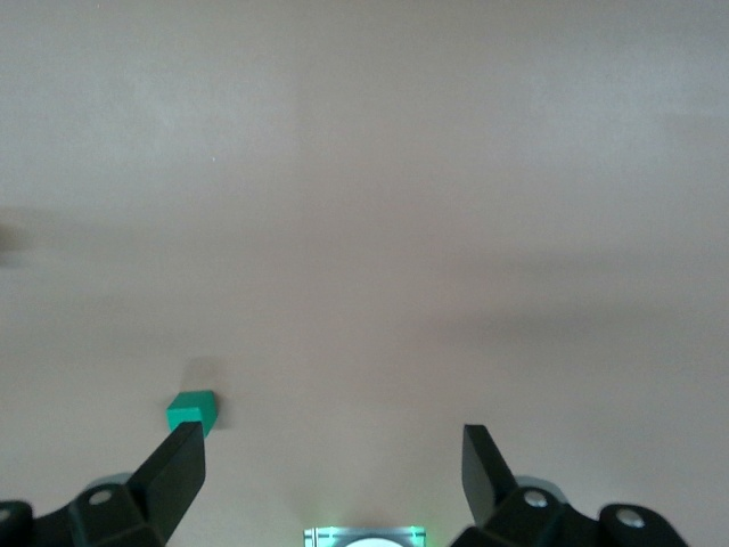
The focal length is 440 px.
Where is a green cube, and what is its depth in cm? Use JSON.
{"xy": [190, 405], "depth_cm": 61.2}
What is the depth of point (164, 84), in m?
0.540
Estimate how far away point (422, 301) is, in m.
0.618
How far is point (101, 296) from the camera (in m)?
0.607
